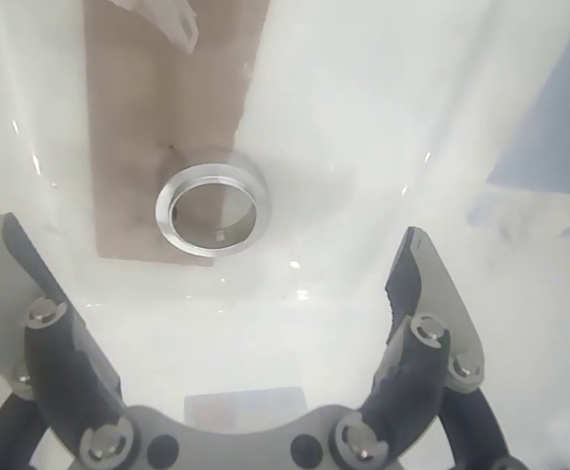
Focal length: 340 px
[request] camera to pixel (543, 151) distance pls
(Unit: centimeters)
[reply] 16.7 centimeters
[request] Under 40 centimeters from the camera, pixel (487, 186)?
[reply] yes
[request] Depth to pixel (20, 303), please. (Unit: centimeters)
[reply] 7.7 centimeters
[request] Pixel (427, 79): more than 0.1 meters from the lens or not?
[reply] yes
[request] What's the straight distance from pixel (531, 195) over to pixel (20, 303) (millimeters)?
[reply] 222 millimeters
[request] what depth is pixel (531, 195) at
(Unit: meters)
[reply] 0.184 meters
